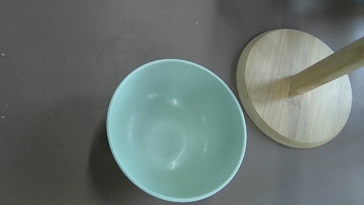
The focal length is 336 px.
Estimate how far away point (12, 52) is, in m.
0.359
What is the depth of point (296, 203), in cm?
37.4
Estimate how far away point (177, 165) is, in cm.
34.4
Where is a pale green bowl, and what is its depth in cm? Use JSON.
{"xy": [176, 130], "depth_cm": 35.7}
